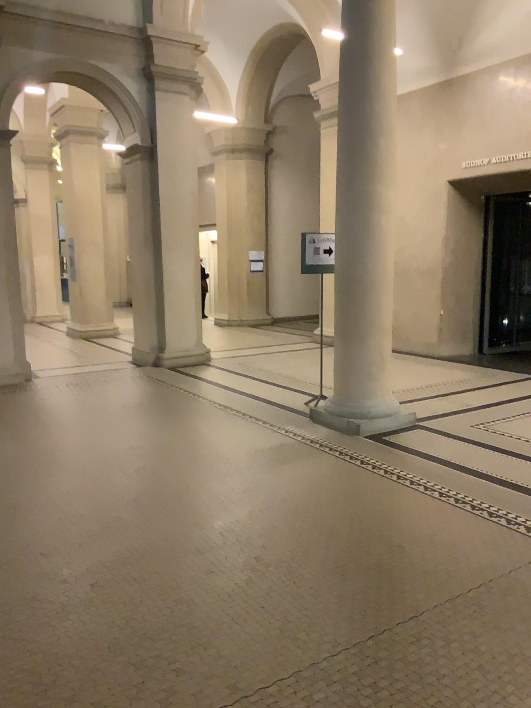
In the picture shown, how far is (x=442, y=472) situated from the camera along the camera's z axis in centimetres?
418

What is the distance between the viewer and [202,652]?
2.31 m

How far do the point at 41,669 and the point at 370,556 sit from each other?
1607 mm

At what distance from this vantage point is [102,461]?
4402 millimetres

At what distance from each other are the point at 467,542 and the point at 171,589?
5.20 feet

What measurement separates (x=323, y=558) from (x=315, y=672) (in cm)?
82

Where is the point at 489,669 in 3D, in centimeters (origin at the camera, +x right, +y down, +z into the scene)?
(85, 121, 221)

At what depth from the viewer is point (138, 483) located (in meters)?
4.00

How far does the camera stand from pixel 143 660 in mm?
2262

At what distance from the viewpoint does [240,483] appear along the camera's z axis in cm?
401

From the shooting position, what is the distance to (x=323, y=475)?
416 cm

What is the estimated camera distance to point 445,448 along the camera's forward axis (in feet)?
15.4

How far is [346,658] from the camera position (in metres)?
2.27

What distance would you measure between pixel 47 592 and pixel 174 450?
1974 mm

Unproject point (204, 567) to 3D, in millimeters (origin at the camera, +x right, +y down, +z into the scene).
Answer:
(-297, 1100, 2928)

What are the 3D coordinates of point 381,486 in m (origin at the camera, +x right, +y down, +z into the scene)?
(0.79, 0.94, 3.94)
